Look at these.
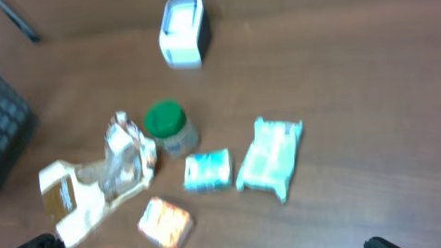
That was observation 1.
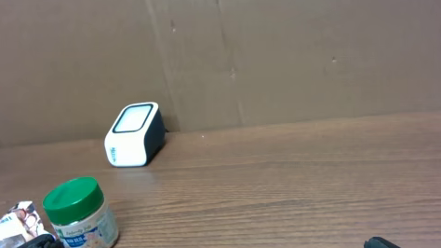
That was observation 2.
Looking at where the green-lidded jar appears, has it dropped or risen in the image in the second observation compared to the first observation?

dropped

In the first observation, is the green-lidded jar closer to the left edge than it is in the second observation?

no

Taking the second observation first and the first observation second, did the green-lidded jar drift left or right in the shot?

right

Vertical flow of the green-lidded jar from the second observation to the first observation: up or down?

up

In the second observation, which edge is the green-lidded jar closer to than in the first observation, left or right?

left

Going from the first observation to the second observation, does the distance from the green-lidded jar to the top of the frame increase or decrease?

increase

